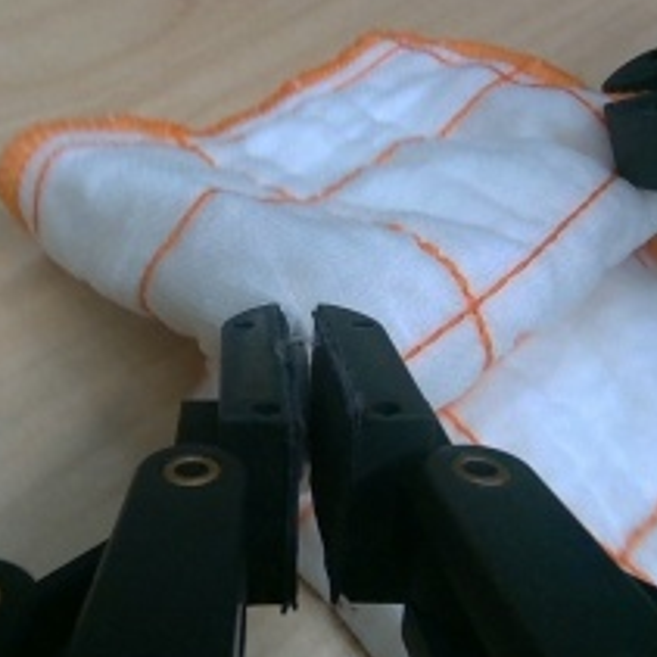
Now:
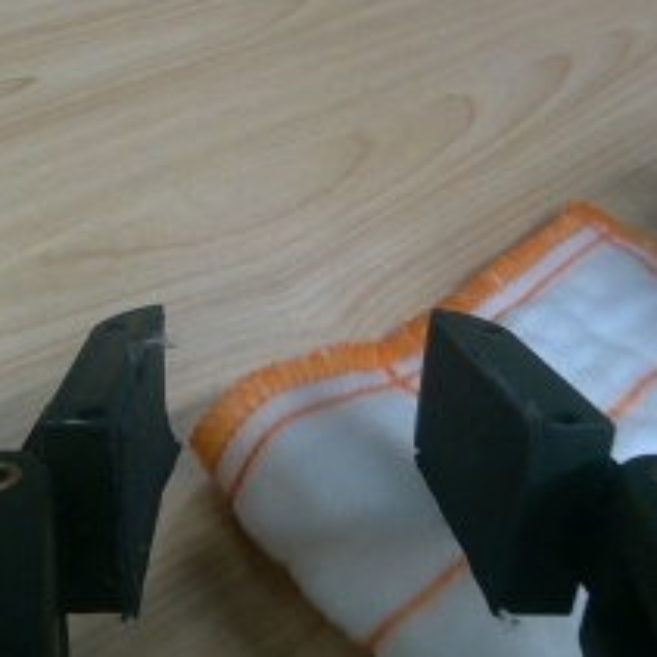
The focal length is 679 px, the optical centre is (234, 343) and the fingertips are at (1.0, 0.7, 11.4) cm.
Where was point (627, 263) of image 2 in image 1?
[420, 59]
